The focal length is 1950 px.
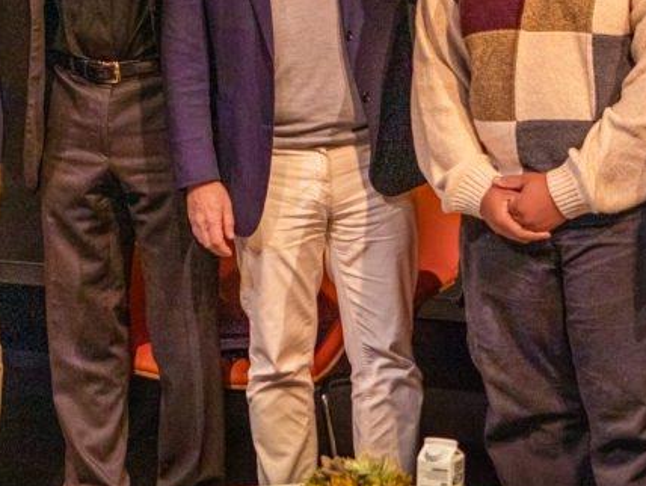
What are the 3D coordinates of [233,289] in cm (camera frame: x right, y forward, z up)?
(-23, 492, -12)

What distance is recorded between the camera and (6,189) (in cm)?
650

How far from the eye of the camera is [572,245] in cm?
385

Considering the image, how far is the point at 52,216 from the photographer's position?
4467 millimetres

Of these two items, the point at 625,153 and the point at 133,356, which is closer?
the point at 625,153

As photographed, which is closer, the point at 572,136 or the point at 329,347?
the point at 572,136

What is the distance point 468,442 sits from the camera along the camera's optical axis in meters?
5.71

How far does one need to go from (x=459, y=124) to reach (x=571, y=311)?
0.43 metres

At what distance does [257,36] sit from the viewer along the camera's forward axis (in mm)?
4133

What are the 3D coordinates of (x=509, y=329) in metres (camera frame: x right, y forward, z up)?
(0.38, 3.97, -0.17)

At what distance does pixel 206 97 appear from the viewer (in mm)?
4206

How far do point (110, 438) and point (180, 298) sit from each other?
15.5 inches

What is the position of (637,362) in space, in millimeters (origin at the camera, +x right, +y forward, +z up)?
(613, 3846, -233)

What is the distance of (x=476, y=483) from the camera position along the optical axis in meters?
5.22

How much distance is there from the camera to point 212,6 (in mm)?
4173

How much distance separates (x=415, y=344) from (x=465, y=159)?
98.7 inches

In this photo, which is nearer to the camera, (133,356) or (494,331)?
(494,331)

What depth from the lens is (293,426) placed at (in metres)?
4.31

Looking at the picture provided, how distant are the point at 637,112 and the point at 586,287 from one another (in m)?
0.37

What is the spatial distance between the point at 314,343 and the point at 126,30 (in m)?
0.82

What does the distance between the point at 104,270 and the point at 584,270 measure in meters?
1.21
